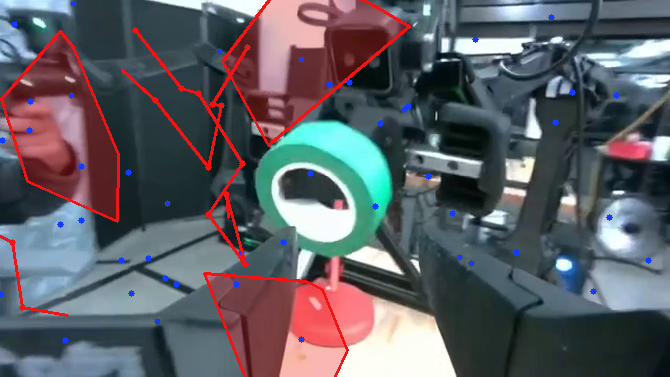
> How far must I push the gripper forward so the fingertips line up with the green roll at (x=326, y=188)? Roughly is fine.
7 cm
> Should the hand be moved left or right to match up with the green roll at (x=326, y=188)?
left
